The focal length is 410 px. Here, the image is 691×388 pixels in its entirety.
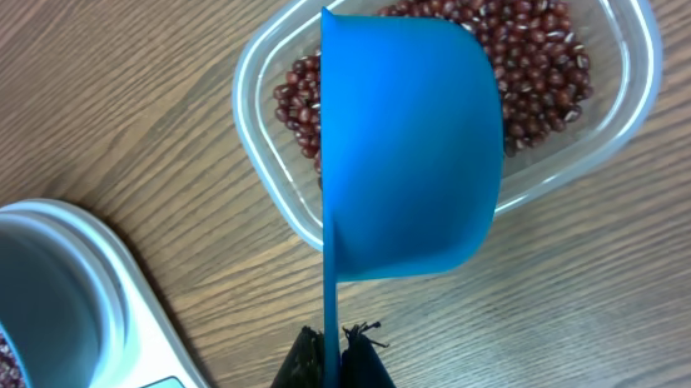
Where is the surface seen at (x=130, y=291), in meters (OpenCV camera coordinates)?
(-0.147, 0.067, 0.275)

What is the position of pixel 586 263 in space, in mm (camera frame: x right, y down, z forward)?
(137, 39, 228)

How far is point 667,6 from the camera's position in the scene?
7.76 inches

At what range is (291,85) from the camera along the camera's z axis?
0.195 m

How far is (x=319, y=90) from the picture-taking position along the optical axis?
19.5 cm

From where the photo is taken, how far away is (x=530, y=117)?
185 millimetres

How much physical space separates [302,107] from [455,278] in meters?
0.137

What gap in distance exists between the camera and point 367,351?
7.7 centimetres

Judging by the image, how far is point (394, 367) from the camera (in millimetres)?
267

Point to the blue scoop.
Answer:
(411, 145)

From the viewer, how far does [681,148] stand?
207 mm

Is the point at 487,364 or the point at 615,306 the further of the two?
the point at 487,364

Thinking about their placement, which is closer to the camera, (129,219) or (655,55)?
(655,55)

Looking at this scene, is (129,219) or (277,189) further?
(129,219)

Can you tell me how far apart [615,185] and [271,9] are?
21.6 centimetres

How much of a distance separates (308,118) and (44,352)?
186 millimetres

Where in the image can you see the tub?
(624, 95)

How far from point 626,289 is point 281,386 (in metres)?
0.235

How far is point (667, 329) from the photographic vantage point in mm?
225
